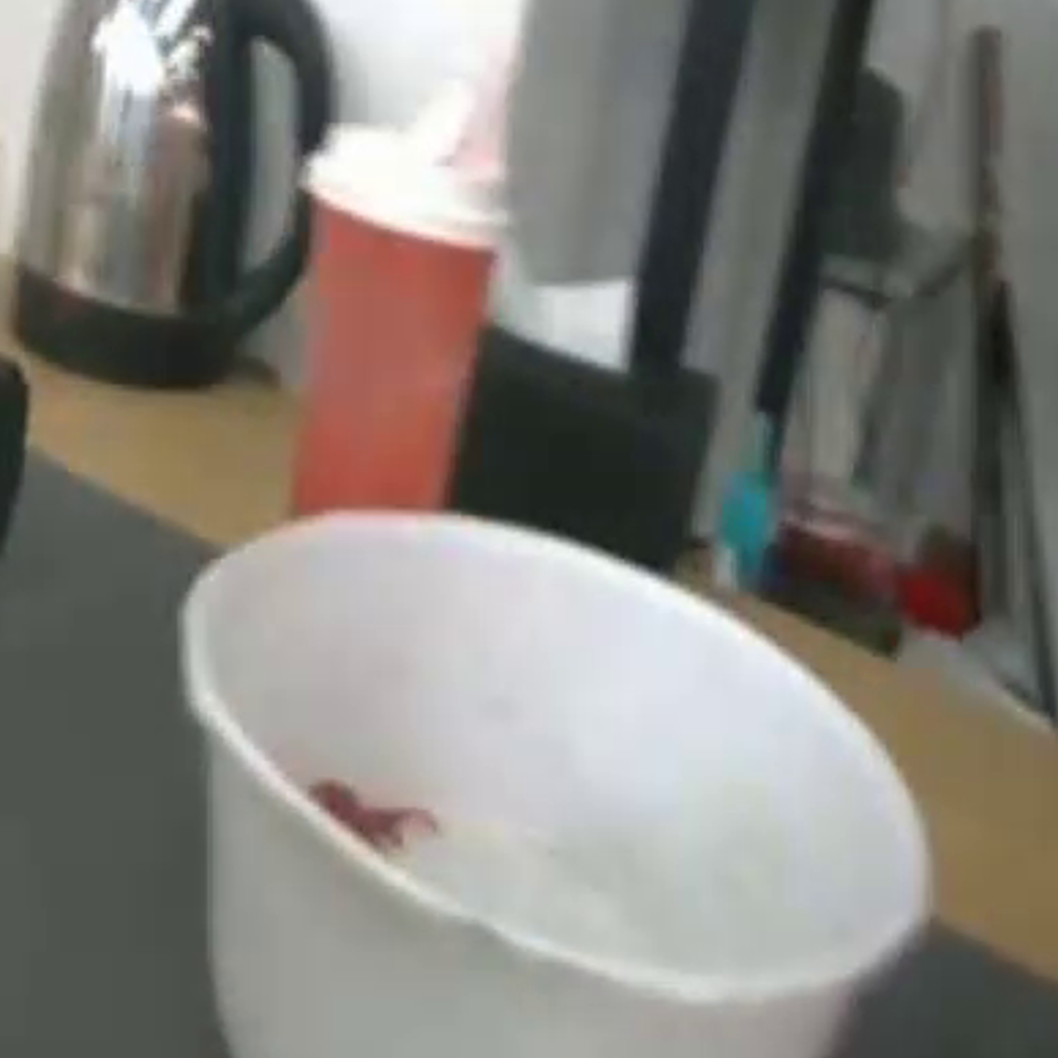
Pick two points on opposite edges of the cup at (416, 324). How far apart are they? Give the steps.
Actual span: about 7.0 cm
Endpoints: (311, 320), (480, 327)
Apparent span = sqrt((480 - 311)^2 + (327 - 320)^2) = 169 px
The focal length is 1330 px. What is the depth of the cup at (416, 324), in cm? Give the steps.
Depth = focal length * actual span / apparent span = 1330 * 7.0 / 169 = 55.1 cm
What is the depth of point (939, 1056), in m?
0.490
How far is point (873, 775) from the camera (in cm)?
43.6
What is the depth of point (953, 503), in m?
3.027
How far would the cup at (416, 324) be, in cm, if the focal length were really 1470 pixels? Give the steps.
Depth = focal length * actual span / apparent span = 1470 * 7.0 / 169 = 60.9 cm
